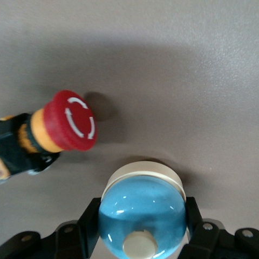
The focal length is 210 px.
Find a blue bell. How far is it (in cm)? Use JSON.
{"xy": [142, 210], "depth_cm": 11.8}
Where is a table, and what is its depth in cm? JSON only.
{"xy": [226, 81], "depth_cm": 13.5}
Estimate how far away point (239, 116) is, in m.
0.142
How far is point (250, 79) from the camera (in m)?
0.134
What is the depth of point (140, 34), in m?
0.128
